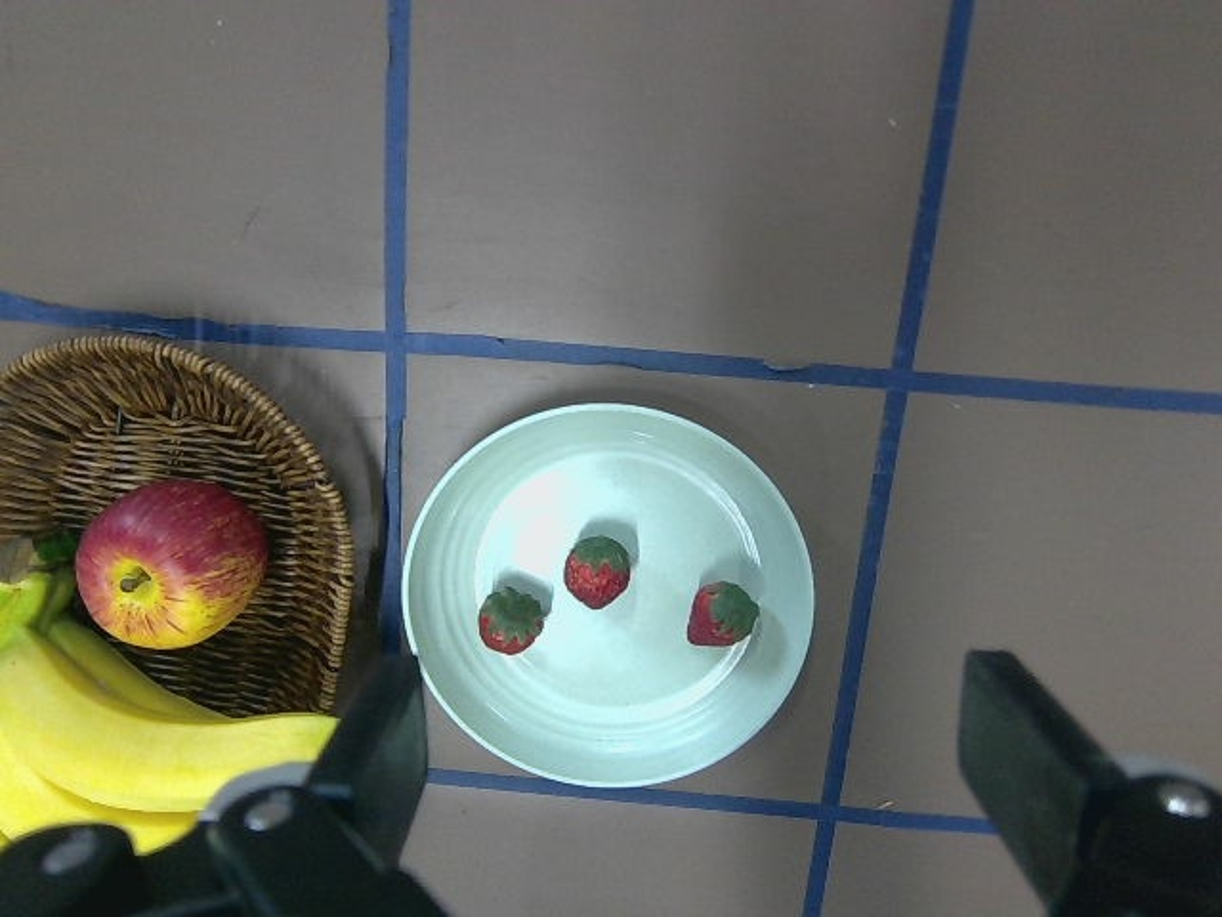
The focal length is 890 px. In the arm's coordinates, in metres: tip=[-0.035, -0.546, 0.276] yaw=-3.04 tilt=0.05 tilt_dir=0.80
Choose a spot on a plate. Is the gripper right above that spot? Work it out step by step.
Plate: pixel (613, 702)
Where the gripper would land: (684, 402)
Error right in the image ≈ -0.037 m
Error up in the image ≈ -0.155 m
Image right, in the arm's axes = (cos(yaw), sin(yaw)) = (cos(-3.04), sin(-3.04)) = (-0.995, -0.101)
Image up, in the arm's axes = (-sin(yaw), cos(yaw)) = (0.101, -0.995)
Move = error right * image right + error up * image up = -0.037 * (-0.995, -0.101) + (-0.155) * (0.101, -0.995) = (0.021, 0.158) m
Goal = tip + move = (-0.035, -0.546) + (0.021, 0.158) = (-0.014, -0.388) m
Distance to move = sqrt(0.021^2 + 0.158^2) = 0.159 m
Lined up (within 0.02 m)? 0.159 >= 0.02, so no
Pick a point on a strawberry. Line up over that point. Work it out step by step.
Strawberry: pixel (596, 564)
Where the gripper would land: (684, 402)
Error right in the image ≈ -0.041 m
Error up in the image ≈ -0.070 m
Image right, in the arm's axes = (cos(yaw), sin(yaw)) = (cos(-3.04), sin(-3.04)) = (-0.995, -0.101)
Image up, in the arm's axes = (-sin(yaw), cos(yaw)) = (0.101, -0.995)
Move = error right * image right + error up * image up = -0.041 * (-0.995, -0.101) + (-0.070) * (0.101, -0.995) = (0.034, 0.074) m
Goal = tip + move = (-0.035, -0.546) + (0.034, 0.074) = (-0.001, -0.472) m
Distance to move = sqrt(0.034^2 + 0.074^2) = 0.081 m
Lined up before moving (within 0.02 m)? 0.081 >= 0.02, so no
